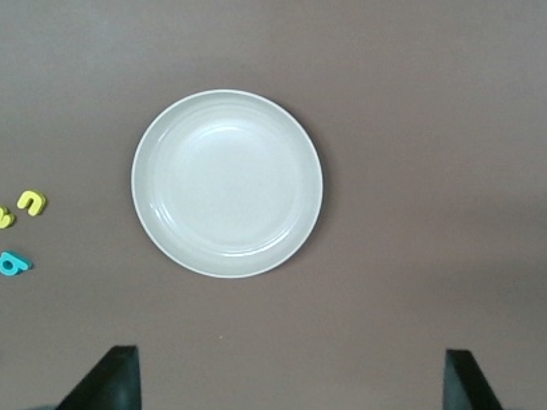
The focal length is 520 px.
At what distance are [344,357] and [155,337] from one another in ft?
0.710

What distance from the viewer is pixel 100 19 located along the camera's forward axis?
1.796 ft

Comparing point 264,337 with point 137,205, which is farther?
point 264,337

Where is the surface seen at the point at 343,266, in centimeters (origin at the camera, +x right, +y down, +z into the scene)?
(7.8, 6.7, 57.2)

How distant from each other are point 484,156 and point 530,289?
15.9 centimetres

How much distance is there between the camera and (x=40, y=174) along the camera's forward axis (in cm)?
59.2

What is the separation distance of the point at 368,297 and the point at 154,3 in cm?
38.8

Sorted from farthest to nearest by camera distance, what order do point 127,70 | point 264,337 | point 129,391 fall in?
point 264,337, point 127,70, point 129,391

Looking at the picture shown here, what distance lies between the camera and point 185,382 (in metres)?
0.626

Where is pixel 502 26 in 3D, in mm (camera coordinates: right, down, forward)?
(234, -184, 497)

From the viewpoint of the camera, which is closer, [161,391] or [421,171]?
[421,171]

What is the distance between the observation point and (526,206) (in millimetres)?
533

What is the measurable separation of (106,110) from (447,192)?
14.78 inches

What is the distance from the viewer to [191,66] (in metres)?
0.546

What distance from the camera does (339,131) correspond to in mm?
541

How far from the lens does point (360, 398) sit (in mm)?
603

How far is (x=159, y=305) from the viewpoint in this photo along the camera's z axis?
0.609 m

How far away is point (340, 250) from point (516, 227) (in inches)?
7.63

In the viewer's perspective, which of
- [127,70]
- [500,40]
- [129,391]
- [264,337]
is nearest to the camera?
[129,391]

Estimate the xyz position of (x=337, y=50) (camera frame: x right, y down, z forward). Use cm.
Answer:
(6.7, -16.1, 52.3)

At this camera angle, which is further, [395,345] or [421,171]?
[395,345]

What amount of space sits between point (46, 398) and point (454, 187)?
1.746 feet

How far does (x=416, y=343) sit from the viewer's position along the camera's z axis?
0.581m
